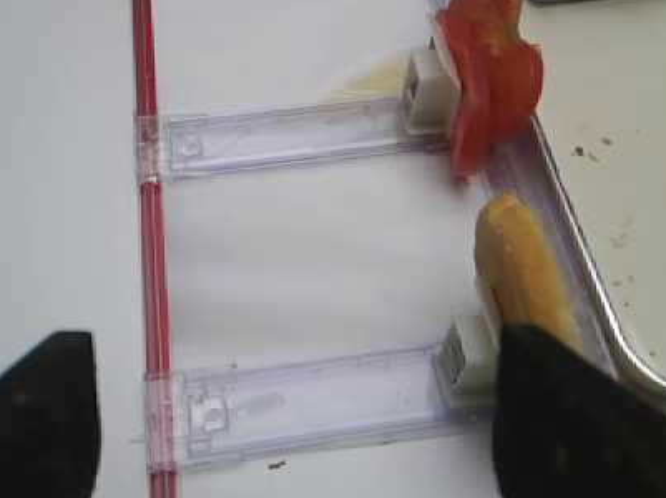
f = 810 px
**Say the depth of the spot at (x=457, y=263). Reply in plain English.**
That's 35.6 cm.

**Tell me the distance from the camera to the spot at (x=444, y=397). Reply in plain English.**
Roughly 32.1 cm.

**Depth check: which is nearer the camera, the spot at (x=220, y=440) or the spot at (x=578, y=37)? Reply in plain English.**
The spot at (x=220, y=440) sits closer.

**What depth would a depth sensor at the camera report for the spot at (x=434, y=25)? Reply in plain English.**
The depth is 34.7 cm.

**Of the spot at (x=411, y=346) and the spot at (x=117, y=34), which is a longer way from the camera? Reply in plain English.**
It would be the spot at (x=117, y=34).

